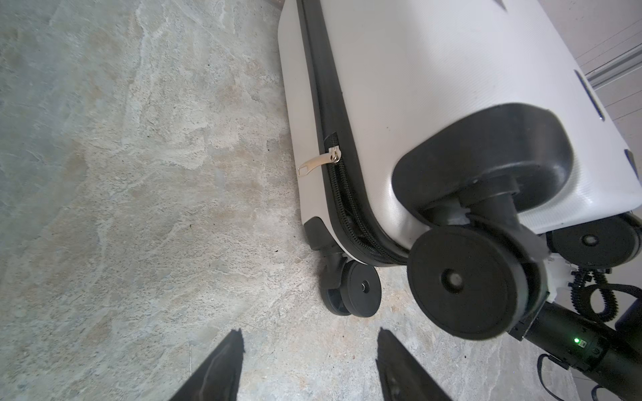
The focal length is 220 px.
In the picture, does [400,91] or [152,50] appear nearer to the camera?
[400,91]

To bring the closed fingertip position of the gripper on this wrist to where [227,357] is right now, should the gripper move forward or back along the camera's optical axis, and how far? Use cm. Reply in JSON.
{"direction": "back", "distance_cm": 2.0}

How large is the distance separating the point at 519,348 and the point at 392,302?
0.346 meters

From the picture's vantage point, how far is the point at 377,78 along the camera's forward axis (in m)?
0.158

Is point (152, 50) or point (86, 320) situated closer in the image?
point (86, 320)

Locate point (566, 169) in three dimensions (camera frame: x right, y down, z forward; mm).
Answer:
(124, -19, 109)

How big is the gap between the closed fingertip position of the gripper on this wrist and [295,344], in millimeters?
157

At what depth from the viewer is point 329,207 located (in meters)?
0.202

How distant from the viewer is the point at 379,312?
293 millimetres

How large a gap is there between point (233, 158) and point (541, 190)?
0.255 meters

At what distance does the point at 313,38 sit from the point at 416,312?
1.147 ft

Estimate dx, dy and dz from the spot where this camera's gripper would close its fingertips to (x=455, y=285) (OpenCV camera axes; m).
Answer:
(0.081, -0.013, 0.031)

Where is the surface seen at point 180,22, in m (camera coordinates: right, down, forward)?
(-0.159, -0.216, 0.272)

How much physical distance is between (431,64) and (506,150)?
63mm

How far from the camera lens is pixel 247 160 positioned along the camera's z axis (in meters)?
0.264

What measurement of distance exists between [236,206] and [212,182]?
3.3 cm

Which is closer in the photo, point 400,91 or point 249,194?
point 400,91

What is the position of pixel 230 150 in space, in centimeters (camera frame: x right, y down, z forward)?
(-9.3, -6.5, 25.7)

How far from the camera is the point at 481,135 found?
0.366 ft

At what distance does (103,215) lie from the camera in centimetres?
18.6

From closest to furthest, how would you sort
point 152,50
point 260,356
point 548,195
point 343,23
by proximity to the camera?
point 548,195 < point 343,23 < point 260,356 < point 152,50

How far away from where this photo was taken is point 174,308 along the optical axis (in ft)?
0.625

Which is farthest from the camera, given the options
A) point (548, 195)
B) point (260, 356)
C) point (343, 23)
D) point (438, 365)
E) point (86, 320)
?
point (438, 365)

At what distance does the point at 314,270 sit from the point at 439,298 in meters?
0.155

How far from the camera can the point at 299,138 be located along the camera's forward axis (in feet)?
0.858

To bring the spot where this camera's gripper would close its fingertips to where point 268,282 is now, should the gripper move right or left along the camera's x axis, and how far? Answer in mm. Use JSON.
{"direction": "left", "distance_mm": 45}

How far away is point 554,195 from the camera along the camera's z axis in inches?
4.66
